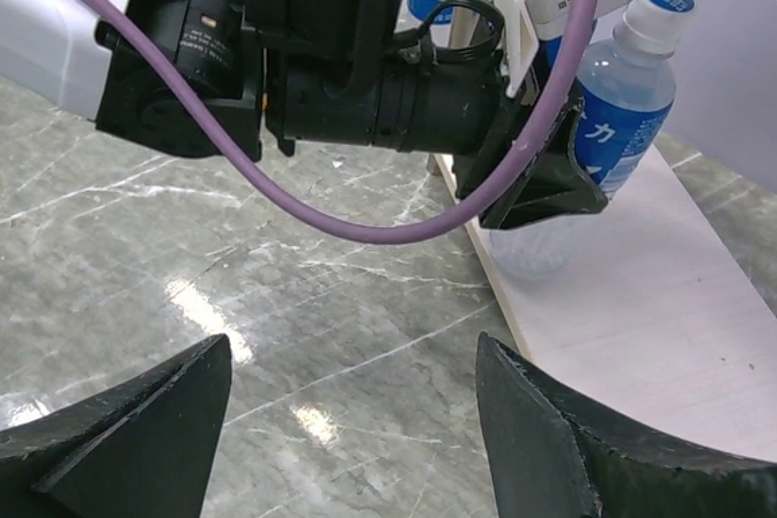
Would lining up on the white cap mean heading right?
yes

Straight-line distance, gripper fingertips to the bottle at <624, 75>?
21.4 centimetres

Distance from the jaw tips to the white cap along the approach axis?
17.1 centimetres

